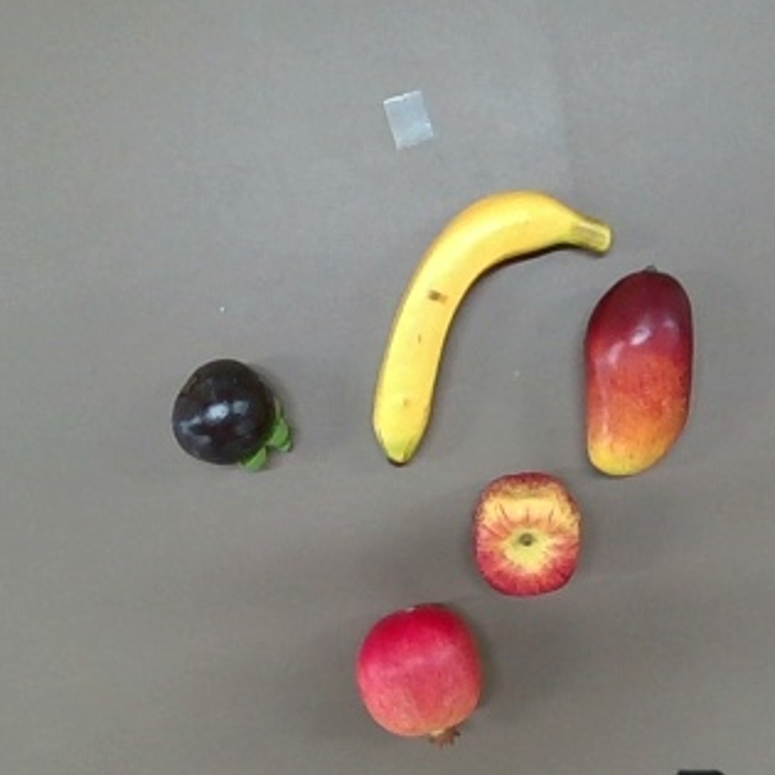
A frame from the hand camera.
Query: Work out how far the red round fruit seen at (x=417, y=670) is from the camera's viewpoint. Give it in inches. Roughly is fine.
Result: 22 in.
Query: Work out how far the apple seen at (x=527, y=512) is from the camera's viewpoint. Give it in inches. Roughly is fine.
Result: 22 in.
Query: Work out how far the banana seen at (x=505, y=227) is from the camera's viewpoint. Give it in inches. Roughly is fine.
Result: 22 in.
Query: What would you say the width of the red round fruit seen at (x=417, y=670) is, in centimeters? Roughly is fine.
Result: 7 cm.
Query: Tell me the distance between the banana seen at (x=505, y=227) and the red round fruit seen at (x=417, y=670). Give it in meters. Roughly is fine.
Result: 0.26 m.
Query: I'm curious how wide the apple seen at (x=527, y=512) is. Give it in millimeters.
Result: 61 mm.
